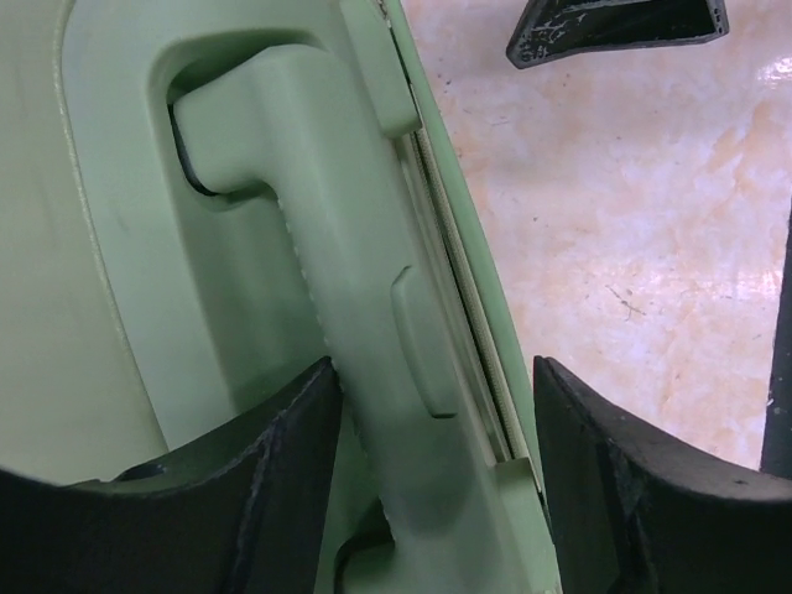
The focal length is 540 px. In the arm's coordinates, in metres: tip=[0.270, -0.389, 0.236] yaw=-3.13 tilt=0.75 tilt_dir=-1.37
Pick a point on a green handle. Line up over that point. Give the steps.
Green handle: pixel (363, 285)
Spot straight below the gripper: (437, 366)
Gap right in the image ≈ -0.015 m
Gap up in the image ≈ 0.024 m
Image right, in the arm's axes = (cos(yaw), sin(yaw)) = (cos(-3.13), sin(-3.13)) = (-1.000, -0.012)
Image up, in the arm's axes = (-sin(yaw), cos(yaw)) = (0.012, -1.000)
Move = gap right × image right + gap up × image up = -0.015 × (-1.000, -0.012) + 0.024 × (0.012, -1.000) = (0.015, -0.024) m
Target = tip + move = (0.270, -0.389) + (0.015, -0.024) = (0.285, -0.413) m
Distance to move = √(0.015² + (-0.024)²) = 0.028 m
Lined up to begin with (within 0.02 m)? 0.028 ≥ 0.02, so no
